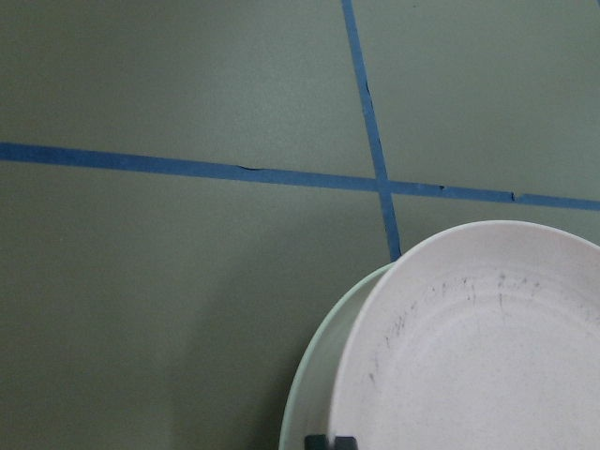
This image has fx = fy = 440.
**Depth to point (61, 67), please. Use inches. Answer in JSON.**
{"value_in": 9.5}

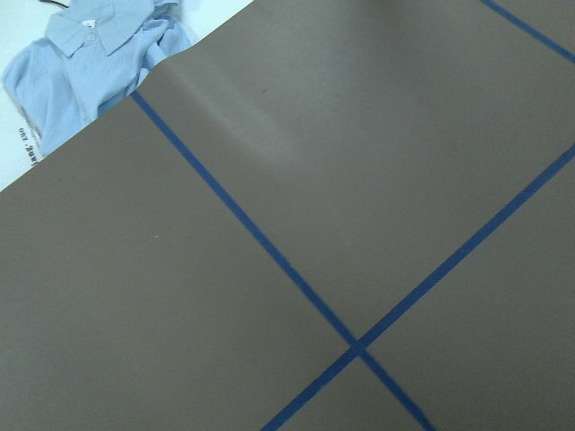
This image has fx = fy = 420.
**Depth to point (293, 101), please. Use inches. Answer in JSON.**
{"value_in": 19.1}

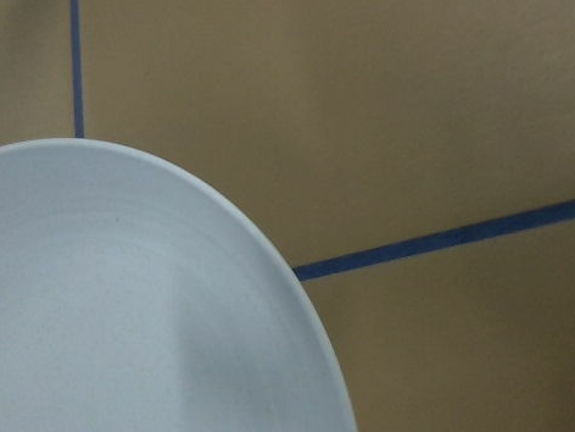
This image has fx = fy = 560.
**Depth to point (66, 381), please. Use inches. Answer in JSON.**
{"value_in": 7.7}

